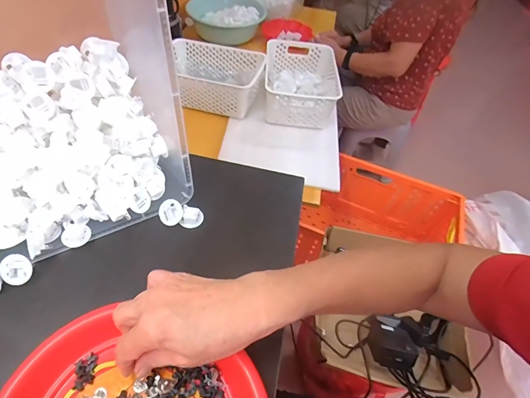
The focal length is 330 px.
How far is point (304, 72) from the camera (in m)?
0.947
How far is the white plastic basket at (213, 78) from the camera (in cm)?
99.0
